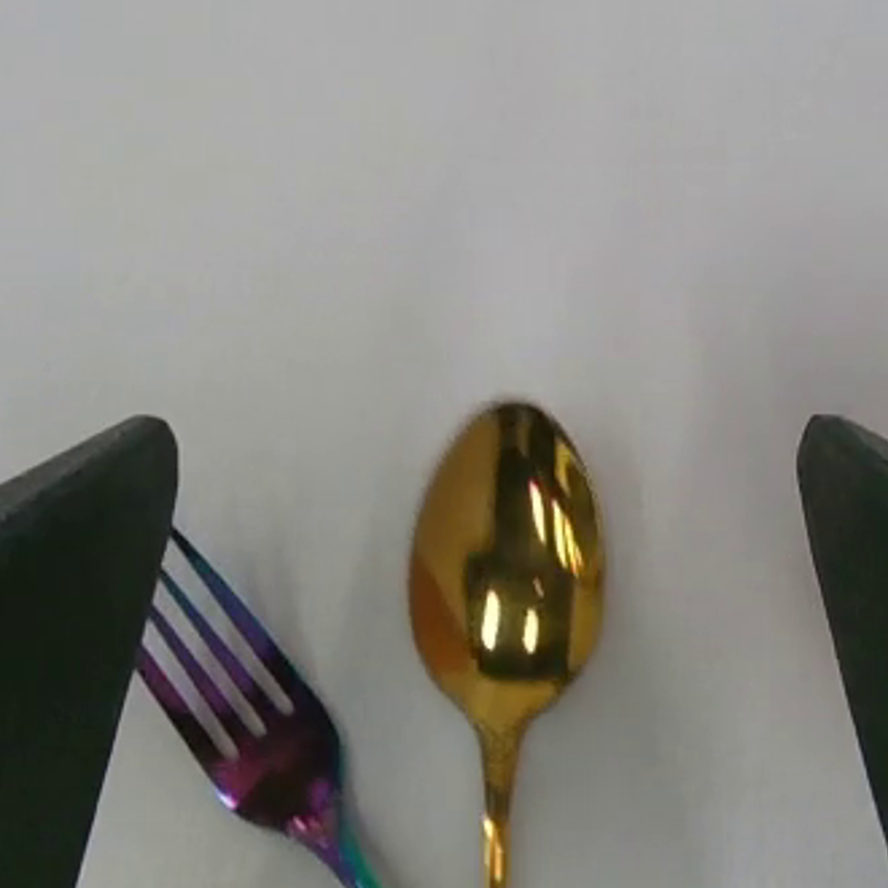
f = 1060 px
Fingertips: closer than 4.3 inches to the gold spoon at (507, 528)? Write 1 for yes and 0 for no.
1
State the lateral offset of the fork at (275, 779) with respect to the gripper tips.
44 millimetres left, more or less.
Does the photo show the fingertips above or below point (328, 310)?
The fingertips appear below point (328, 310) in the photo.
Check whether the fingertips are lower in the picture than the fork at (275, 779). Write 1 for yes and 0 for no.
0.
